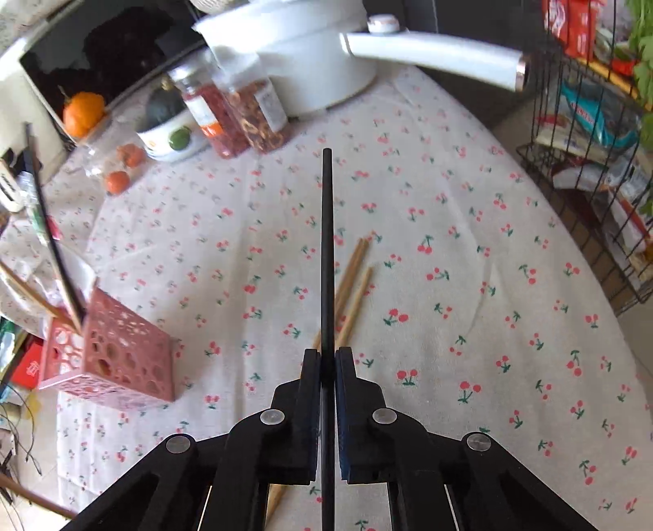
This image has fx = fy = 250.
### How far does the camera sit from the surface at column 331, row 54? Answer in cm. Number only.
29.2

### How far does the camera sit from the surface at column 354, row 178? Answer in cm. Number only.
29.4

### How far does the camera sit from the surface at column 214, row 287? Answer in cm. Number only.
27.1

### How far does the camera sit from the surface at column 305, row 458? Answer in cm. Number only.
6.6

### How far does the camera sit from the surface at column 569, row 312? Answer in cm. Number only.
16.9

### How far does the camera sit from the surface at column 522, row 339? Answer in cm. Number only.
17.5

